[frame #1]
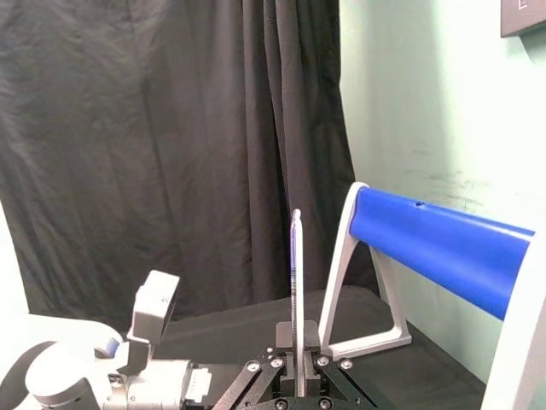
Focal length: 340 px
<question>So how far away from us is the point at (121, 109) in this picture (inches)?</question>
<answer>46.1 in</answer>
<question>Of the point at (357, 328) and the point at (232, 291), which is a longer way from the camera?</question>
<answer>The point at (232, 291)</answer>
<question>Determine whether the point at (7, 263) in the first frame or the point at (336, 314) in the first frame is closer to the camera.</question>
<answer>The point at (336, 314) in the first frame</answer>
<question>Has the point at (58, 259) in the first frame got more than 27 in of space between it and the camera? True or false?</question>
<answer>True</answer>
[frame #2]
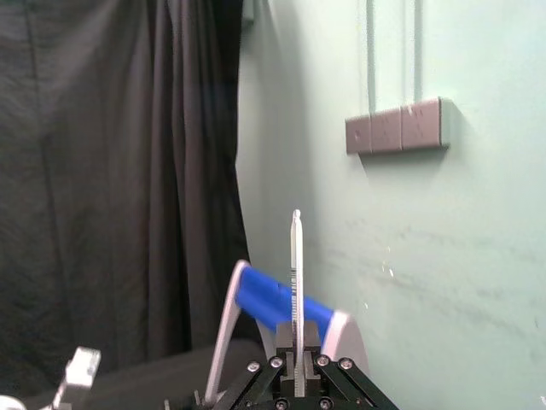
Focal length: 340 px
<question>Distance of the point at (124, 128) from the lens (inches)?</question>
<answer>46.6 in</answer>
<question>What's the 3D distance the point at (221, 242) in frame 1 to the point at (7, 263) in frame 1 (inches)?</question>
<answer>36.2 in</answer>
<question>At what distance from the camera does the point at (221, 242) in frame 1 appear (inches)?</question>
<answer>46.7 in</answer>
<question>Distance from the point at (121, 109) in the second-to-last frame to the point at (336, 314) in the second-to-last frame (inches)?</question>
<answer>39.5 in</answer>
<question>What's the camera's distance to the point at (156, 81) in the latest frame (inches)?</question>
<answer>43.3 in</answer>
